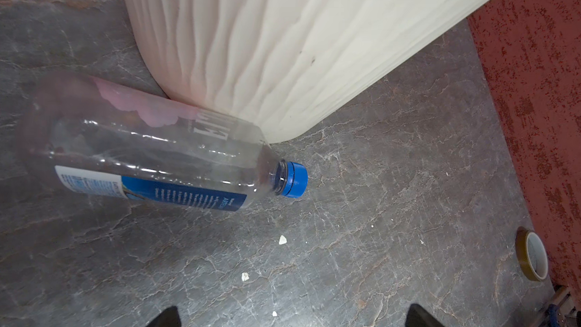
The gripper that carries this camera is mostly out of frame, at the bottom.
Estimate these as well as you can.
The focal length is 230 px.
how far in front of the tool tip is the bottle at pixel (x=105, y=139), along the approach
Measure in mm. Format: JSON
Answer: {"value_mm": 68}
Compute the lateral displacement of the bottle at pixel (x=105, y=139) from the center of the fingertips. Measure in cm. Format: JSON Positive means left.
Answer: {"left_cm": 10.4}
